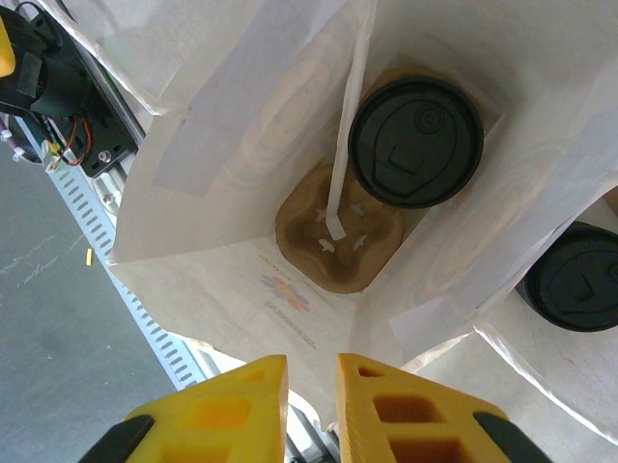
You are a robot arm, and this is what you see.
Cropping steadily from the right border, which object starts losing pixels first: the brown cardboard cup carrier or the spare black lid?
[A] the spare black lid
[B] the brown cardboard cup carrier
Answer: A
With pixel x growing to the right, is the x of the spare black lid minus the x of the takeout coffee positive or negative?
[A] negative
[B] positive
Answer: B
In the camera view, which side of the takeout coffee, right or left, faces away from the gripper?
[A] left
[B] right
Answer: B
